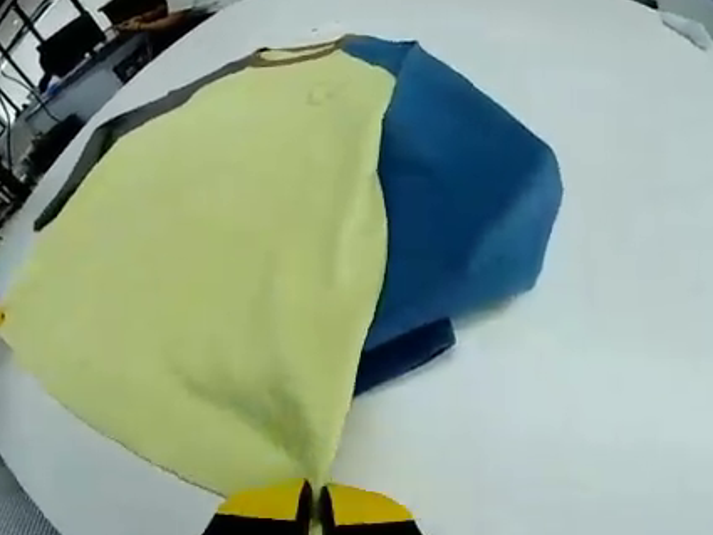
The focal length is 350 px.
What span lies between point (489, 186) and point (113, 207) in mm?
294

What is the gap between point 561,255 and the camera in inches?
6.13

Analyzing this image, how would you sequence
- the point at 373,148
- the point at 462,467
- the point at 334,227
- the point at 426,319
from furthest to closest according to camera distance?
1. the point at 373,148
2. the point at 334,227
3. the point at 426,319
4. the point at 462,467

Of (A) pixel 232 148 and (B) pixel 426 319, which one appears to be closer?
(B) pixel 426 319

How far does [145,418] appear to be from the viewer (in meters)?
0.143

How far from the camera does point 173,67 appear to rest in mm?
513

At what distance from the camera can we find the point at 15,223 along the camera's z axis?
0.382 meters

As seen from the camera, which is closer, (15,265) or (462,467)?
(462,467)

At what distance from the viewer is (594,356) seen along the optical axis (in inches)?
4.96

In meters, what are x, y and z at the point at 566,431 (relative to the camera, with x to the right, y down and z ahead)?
(0.087, 0.060, 0.112)

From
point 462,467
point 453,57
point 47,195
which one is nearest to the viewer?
point 462,467

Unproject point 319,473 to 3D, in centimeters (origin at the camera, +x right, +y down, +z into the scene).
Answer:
(-1.1, 7.2, 10.9)

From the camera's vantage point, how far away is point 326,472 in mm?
110

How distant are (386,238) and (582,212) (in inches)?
4.53

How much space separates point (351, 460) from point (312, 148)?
180mm

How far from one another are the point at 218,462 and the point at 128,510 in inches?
2.75

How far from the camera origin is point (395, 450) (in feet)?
0.403

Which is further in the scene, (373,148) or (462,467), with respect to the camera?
(373,148)

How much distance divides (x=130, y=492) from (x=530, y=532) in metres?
0.188

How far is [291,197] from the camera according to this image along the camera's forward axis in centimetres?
19.5

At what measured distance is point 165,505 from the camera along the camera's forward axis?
4.72 inches

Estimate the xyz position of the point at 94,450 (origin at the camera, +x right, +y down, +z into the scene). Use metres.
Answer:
(-0.149, 0.102, 0.141)

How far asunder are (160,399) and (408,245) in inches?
5.57
